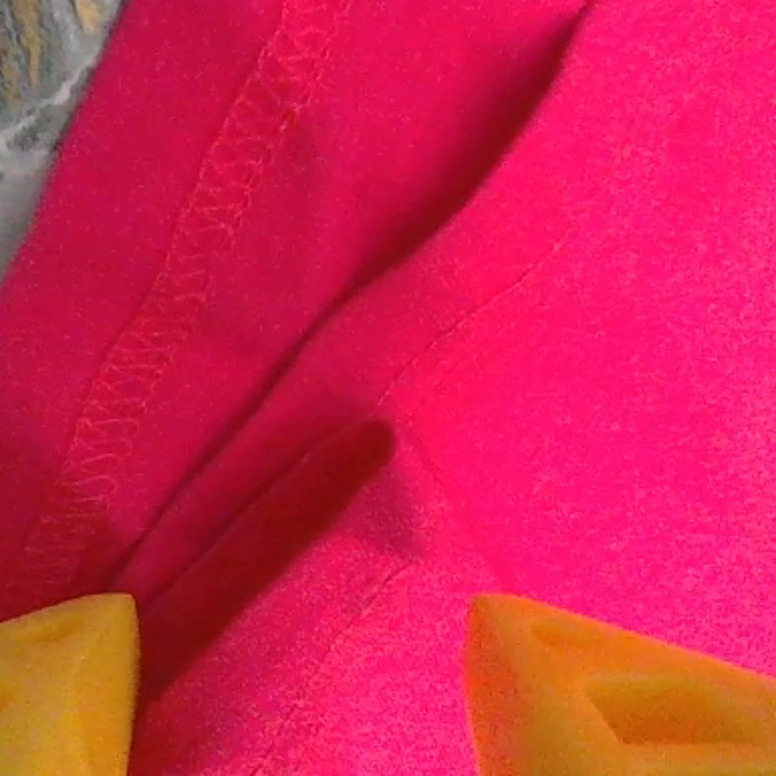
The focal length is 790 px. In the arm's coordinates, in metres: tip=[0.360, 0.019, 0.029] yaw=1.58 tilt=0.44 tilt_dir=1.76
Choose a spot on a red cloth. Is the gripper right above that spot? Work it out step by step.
Red cloth: pixel (474, 250)
Going straight down, the gripper lands at: (275, 600)
Offset right in the picture ≈ 0.027 m
Offset up in the picture ≈ 0.042 m
Picture right, in the arm's axes = (cos(yaw), sin(yaw)) = (cos(1.58), sin(1.58)) = (-0.009, 1.000)
Picture up, in the arm's axes = (-sin(yaw), cos(yaw)) = (-1.000, -0.009)
Move = offset right × picture right + offset up × picture up = 0.027 × (-0.009, 1.000) + 0.042 × (-1.000, -0.009) = (-0.042, 0.027) m
Goal = tip + move = (0.360, 0.019) + (-0.042, 0.027) = (0.318, 0.046) m
Distance to move = √((-0.042)² + 0.027²) = 0.050 m
Lined up (within 0.02 m)? 0.050 ≥ 0.02, so no
